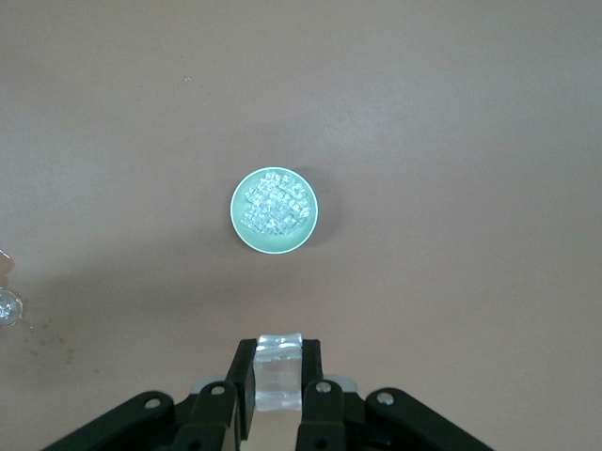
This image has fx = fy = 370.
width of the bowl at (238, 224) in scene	5 inches
